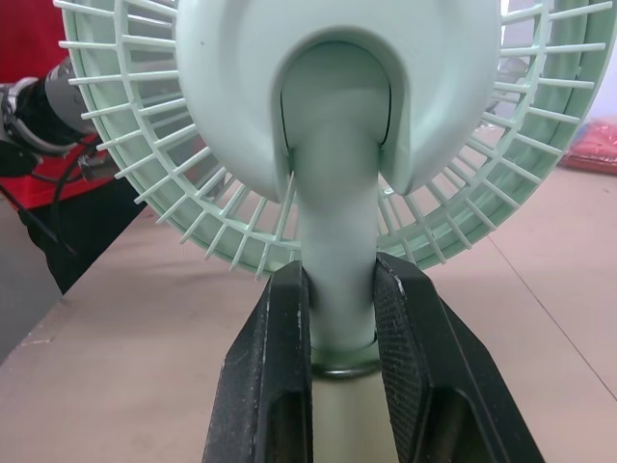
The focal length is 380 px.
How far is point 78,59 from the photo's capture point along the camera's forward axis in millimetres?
96

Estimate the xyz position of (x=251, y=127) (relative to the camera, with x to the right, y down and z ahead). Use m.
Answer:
(-0.010, -0.018, 0.063)

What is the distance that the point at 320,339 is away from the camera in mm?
95

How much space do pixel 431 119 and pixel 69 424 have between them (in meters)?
0.242

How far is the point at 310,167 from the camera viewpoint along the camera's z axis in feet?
0.239

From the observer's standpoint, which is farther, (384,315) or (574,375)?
(574,375)

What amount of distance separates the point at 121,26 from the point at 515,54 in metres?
0.098

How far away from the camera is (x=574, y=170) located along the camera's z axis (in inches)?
17.18

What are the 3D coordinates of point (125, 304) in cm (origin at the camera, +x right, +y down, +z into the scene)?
(-14.4, 5.6, 29.6)

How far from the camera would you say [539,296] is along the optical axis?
260 mm

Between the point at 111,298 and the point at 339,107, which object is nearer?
the point at 339,107

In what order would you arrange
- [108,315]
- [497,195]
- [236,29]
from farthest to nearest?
[108,315], [497,195], [236,29]

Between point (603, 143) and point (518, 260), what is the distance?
256mm

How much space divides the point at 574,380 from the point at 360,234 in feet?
0.637

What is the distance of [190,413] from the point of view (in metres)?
0.206

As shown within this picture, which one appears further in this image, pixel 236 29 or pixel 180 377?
pixel 180 377

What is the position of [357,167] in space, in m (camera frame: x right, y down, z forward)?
(0.009, -0.013, 0.072)

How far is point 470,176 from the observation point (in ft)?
0.353

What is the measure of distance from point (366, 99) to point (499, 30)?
2.4 centimetres

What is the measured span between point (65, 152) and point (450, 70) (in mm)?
386

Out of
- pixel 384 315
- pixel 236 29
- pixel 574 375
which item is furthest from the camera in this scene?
pixel 574 375

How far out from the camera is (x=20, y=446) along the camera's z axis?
0.647 feet

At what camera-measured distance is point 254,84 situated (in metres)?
0.061
